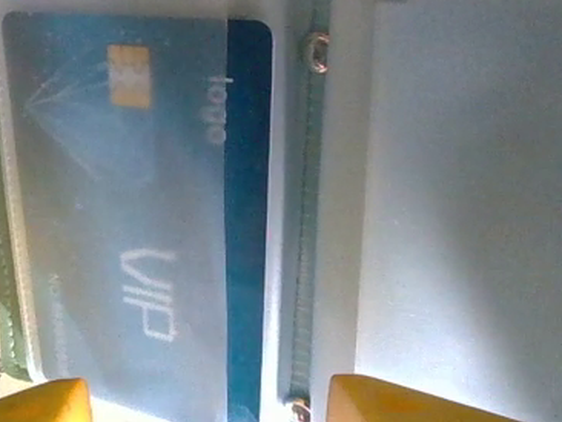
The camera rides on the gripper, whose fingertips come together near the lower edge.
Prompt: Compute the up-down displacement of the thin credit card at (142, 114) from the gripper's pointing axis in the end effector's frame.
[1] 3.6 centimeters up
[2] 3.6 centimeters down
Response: [1]

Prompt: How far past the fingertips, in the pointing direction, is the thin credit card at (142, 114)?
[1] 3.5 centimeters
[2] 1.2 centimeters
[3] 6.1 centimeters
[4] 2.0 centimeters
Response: [1]

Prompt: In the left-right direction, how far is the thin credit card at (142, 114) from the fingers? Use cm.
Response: 1.2 centimeters to the left.

